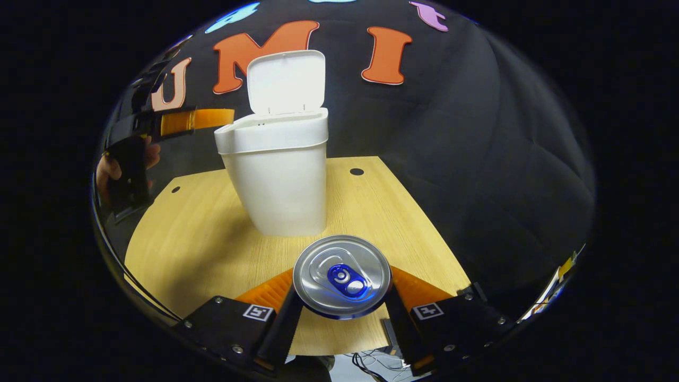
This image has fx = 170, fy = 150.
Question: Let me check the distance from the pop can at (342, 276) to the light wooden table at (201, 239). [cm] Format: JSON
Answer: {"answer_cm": 44.5}

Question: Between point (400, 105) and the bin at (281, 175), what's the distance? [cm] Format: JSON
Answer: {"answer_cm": 54.4}

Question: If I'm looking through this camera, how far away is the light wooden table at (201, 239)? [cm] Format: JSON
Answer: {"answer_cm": 33.1}

